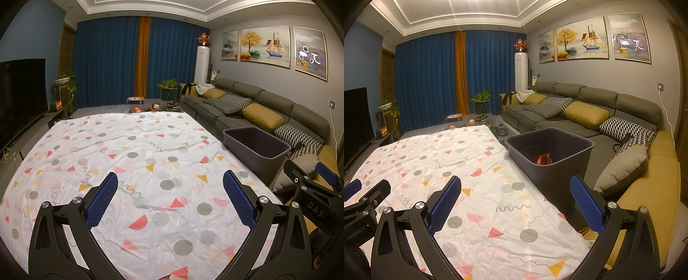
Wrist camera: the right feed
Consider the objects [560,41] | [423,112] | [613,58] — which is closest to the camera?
[613,58]

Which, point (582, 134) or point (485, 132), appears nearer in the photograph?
point (485, 132)

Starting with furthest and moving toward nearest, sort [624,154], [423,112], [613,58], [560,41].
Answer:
[423,112] > [560,41] > [613,58] > [624,154]

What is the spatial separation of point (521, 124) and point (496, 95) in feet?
5.287

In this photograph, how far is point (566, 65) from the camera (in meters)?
2.061

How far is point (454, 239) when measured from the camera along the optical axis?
169 millimetres

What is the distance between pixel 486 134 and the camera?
0.606 meters

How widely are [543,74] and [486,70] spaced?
1.378 m

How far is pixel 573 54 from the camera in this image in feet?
5.942

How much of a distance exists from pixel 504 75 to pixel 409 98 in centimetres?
250.1

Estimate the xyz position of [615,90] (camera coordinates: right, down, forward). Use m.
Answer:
(1.385, -0.697, 1.333)

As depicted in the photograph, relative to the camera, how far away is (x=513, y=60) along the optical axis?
3086 millimetres

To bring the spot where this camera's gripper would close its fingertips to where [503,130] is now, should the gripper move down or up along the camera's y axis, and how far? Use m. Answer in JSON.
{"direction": "up", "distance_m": 0.142}

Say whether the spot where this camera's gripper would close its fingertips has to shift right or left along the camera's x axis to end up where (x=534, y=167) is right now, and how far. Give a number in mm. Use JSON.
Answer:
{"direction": "right", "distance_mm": 41}

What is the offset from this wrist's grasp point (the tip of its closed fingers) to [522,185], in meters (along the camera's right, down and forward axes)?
(0.015, 0.071, 0.177)

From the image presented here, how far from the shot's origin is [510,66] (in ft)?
10.224

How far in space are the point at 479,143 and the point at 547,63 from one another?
276.8cm

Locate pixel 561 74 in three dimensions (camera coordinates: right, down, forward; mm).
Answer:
(904, -1305, 2258)

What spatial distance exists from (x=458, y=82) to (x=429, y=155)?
2.935m

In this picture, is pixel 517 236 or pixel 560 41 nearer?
pixel 517 236

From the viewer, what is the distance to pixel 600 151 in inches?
35.13

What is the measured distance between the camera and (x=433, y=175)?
0.330 m

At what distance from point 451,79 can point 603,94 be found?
3071mm

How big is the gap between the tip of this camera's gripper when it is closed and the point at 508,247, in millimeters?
142

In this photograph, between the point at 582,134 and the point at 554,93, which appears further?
the point at 554,93

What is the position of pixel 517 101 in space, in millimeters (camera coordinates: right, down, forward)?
(42, -844, 2733)

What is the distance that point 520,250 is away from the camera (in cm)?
16.1
